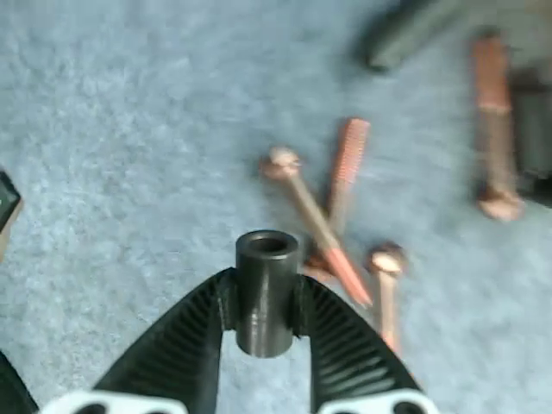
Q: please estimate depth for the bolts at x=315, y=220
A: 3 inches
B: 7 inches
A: B
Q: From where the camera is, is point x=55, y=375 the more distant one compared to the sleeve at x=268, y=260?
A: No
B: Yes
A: B
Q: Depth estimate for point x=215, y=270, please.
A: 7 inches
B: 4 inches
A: A
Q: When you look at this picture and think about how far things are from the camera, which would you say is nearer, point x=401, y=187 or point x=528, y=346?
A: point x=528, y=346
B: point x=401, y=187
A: B
